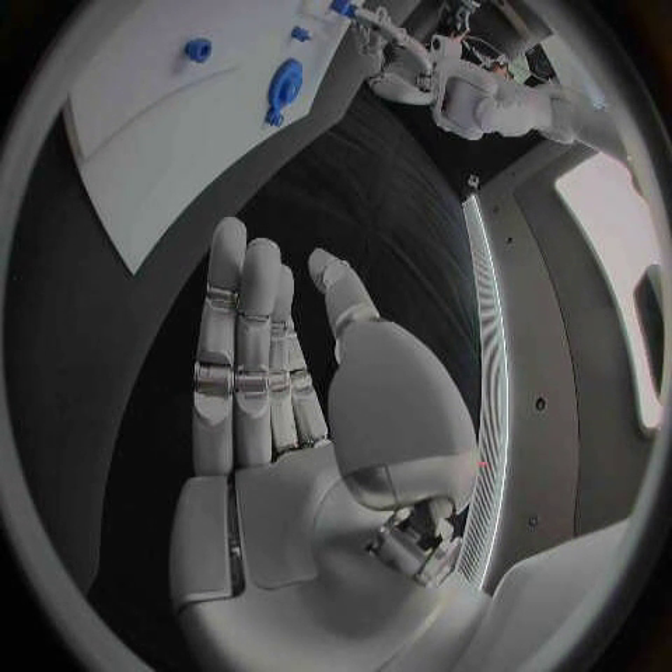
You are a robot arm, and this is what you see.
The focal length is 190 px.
> point (487, 319) further from lens than point (371, 178)
Write 1 for yes and 0 for no.
1
> Measure how far point (416, 182) and point (469, 266) are from each other.
about 0.90 meters
> Is distance camera to point (269, 198) smaller than 1 meter? Write 1 for yes and 0 for no.
1
> Is it point (469, 266) or point (304, 328) that's closer to the camera?
point (304, 328)
> Need depth of point (441, 178) from the camera.
about 1.81 meters
> How far back from the lens is point (416, 182)?
about 1.38 meters
